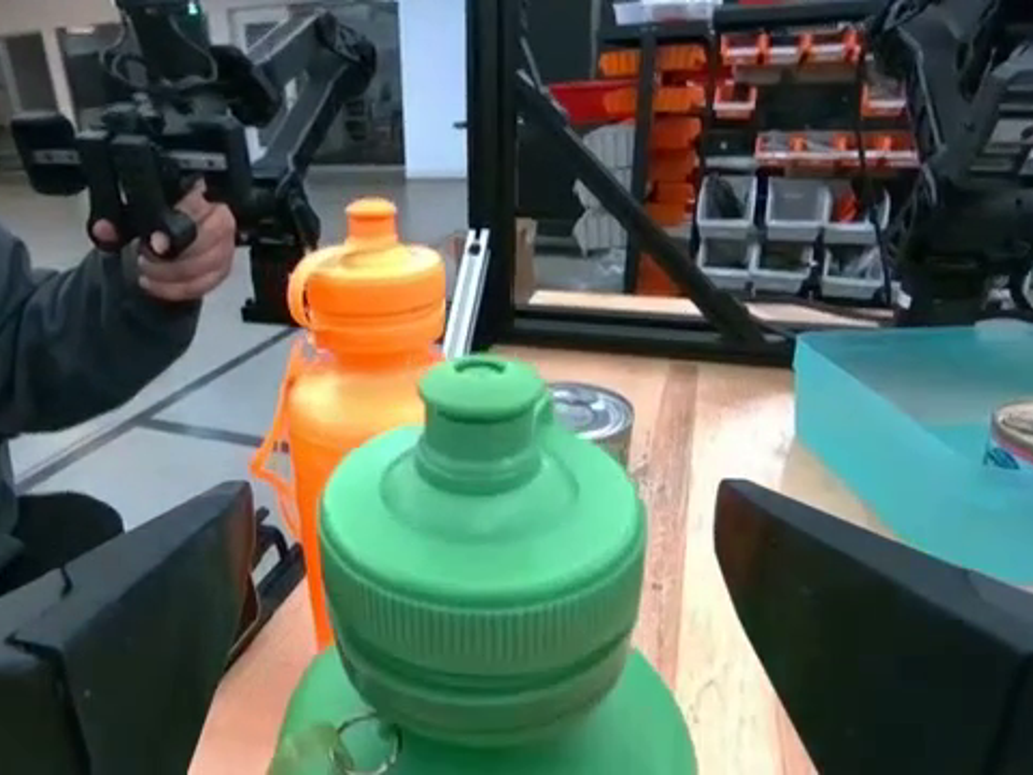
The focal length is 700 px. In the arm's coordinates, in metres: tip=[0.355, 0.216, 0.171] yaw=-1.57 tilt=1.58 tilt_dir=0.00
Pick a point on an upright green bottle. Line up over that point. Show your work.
Upright green bottle: at (474, 537)
Going straight down, the gripper lands at: (483, 511)
Offset right in the picture ≈ -0.002 m
Offset up in the picture ≈ -0.019 m
Picture right, in the arm's axes = (cos(yaw), sin(yaw)) = (cos(-1.57), sin(-1.57)) = (0.001, -1.000)
Picture up, in the arm's axes = (-sin(yaw), cos(yaw)) = (1.000, 0.001)
Move = offset right * picture right + offset up * picture up = -0.002 * (0.001, -1.000) + (-0.019) * (1.000, 0.001) = (-0.019, 0.002) m
Goal = tip + move = (0.355, 0.216) + (-0.019, 0.002) = (0.336, 0.218) m
Length of the move = sqrt((-0.019)^2 + 0.002^2) = 0.019 m
Lined up before moving (within 0.02 m)? 0.019 < 0.02, so yes
